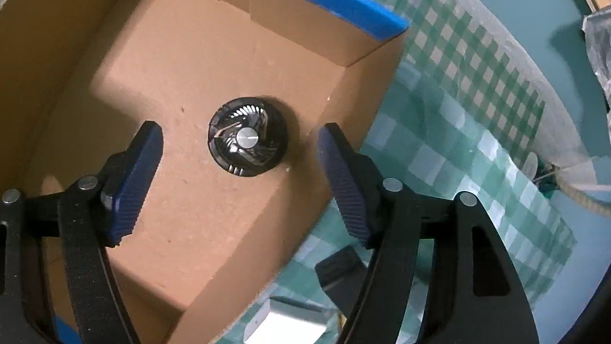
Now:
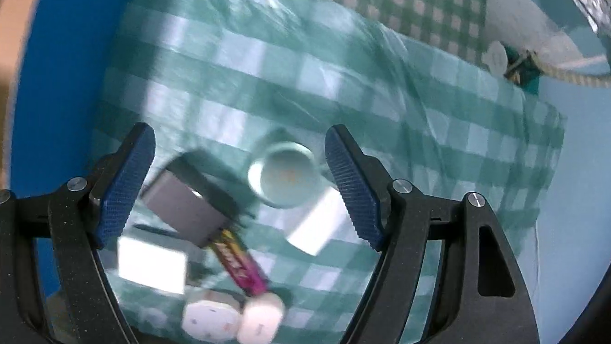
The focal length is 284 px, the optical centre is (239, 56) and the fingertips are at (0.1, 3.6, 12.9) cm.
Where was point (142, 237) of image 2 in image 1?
[278, 309]
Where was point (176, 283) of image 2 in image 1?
out of view
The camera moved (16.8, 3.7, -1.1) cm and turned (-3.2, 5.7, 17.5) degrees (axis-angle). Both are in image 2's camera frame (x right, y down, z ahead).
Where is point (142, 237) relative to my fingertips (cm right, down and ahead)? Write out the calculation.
In image 1: (278, 309)
Lens distortion: too large to triangulate
Depth by eye ≈ 19.5 cm
Right of the camera ≈ -8.3 cm
Down from the camera ≈ 15.4 cm
Offset = (right, down, depth) − fingertips = (-8.3, 15.4, 19.5) − (0.1, 3.6, 12.9) = (-8.4, 11.8, 6.6) cm
Is that point where the fingertips would close? no
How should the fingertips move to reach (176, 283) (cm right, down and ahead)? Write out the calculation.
In image 1: out of view, so can't triangulate
Depth by eye ≈ 17.8 cm
Right of the camera ≈ -5.4 cm
Down from the camera ≈ 19.2 cm
Offset = (right, down, depth) − fingertips = (-5.4, 19.2, 17.8) − (0.1, 3.6, 12.9) = (-5.5, 15.6, 4.9) cm
Is that point where the fingertips would close? no
